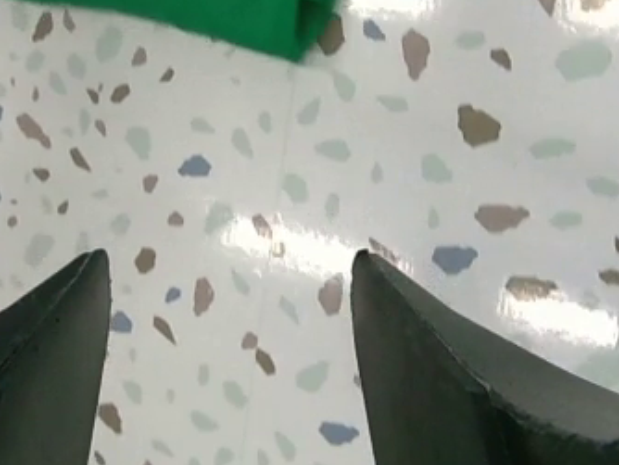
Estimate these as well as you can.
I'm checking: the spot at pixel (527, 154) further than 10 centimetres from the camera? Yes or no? yes
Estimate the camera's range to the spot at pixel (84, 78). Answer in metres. It's roughly 0.388 metres from the lens.
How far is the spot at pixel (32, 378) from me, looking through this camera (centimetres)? That's 9.1 centimetres.
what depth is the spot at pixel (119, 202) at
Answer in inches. That's 15.3 inches.
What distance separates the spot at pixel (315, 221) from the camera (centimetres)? 34.2 centimetres, roughly.
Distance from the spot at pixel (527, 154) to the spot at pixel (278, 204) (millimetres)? About 114 millimetres apart.
